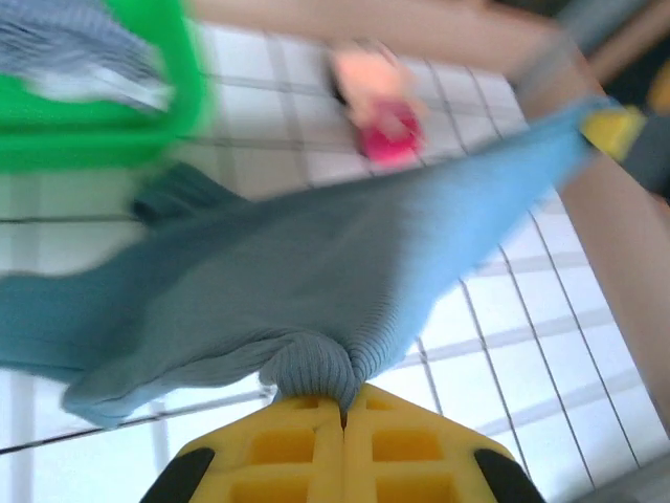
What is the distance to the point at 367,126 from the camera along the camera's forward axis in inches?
22.01

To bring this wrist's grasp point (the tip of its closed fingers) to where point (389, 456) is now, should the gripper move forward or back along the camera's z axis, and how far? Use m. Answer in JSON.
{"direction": "back", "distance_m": 0.022}

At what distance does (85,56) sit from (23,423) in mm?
357

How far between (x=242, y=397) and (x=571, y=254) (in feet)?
1.923

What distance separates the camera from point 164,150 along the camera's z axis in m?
0.413

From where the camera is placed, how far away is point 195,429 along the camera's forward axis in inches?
14.80

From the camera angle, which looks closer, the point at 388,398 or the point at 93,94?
the point at 388,398

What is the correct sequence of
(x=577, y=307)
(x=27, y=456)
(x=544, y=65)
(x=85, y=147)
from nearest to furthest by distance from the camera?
(x=27, y=456)
(x=85, y=147)
(x=577, y=307)
(x=544, y=65)

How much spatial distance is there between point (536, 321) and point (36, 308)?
607 millimetres

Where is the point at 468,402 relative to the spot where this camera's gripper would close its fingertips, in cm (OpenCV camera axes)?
(16.3, 14.7, 40.7)

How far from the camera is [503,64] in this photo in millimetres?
821

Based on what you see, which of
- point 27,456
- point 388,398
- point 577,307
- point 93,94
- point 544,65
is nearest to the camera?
point 388,398

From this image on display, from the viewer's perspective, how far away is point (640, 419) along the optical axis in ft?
1.992

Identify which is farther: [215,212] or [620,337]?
[620,337]

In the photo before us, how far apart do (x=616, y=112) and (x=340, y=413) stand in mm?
331

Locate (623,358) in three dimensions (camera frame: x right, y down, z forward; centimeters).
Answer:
(45.6, 16.5, 64.4)

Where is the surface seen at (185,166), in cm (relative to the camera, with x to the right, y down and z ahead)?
(-16.5, -9.9, 46.4)

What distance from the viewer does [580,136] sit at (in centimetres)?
31.9

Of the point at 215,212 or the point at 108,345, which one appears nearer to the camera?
the point at 108,345

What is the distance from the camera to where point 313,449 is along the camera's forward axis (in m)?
0.070

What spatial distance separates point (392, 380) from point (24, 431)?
0.346 meters

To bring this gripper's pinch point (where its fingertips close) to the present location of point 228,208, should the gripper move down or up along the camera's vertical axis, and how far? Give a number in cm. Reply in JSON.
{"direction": "up", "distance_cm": 8.4}

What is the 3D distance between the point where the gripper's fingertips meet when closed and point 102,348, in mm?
332

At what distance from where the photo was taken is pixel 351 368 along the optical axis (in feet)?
0.275

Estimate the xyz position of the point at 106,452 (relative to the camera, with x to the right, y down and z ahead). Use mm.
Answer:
(-190, 166, 343)

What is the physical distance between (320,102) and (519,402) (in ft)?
1.612

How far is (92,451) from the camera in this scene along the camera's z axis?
1.115 ft
